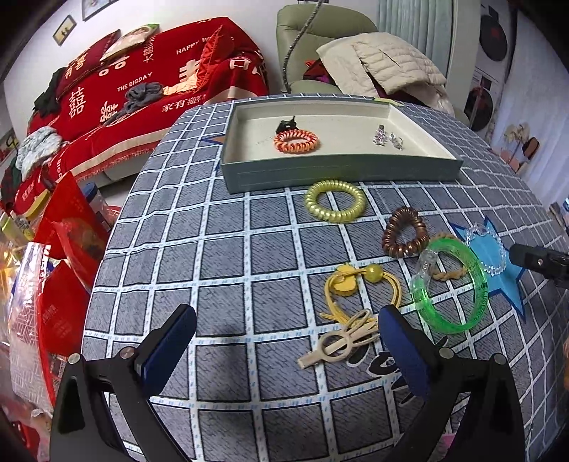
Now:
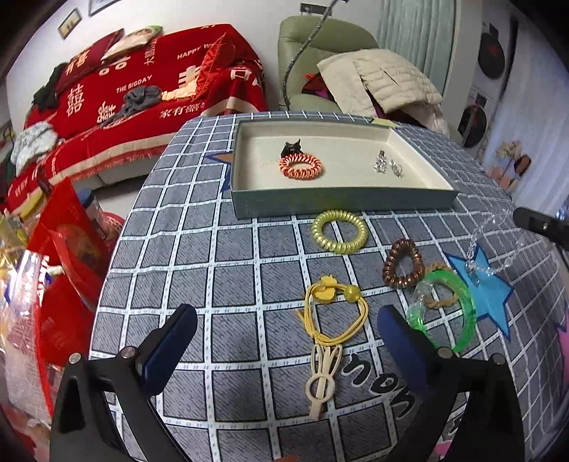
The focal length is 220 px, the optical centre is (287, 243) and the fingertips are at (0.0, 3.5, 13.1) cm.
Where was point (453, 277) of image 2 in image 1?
[461, 247]
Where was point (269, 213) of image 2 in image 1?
[262, 186]
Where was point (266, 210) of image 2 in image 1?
[259, 183]
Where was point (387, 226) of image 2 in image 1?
[387, 196]
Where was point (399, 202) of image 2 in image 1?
[399, 172]
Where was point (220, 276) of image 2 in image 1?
[209, 249]
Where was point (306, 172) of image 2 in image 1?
[300, 145]
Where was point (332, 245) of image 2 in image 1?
[326, 214]
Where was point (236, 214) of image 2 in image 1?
[228, 188]
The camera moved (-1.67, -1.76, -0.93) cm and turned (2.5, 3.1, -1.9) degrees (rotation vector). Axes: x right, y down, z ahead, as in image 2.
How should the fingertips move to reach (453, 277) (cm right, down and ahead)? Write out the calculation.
In image 1: (461, 247)
Lens distortion: too large to triangulate
Estimated depth ≈ 15.7 cm
Right of the camera ≈ 15.2 cm
Down from the camera ≈ 3.2 cm
Offset = (right, down, depth) - fingertips = (15.2, 3.2, 15.7) - (0.0, 3.5, 13.1) = (15.2, -0.3, 2.6) cm
Between the fingers? no
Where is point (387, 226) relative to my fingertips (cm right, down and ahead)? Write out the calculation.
In image 1: (387, 196)
Lens distortion: too large to triangulate
Estimated depth ≈ 22.2 cm
Right of the camera ≈ 11.0 cm
Down from the camera ≈ -1.8 cm
Offset = (right, down, depth) - fingertips = (11.0, -1.8, 22.2) - (0.0, 3.5, 13.1) = (11.0, -5.3, 9.1) cm
Between the fingers? no
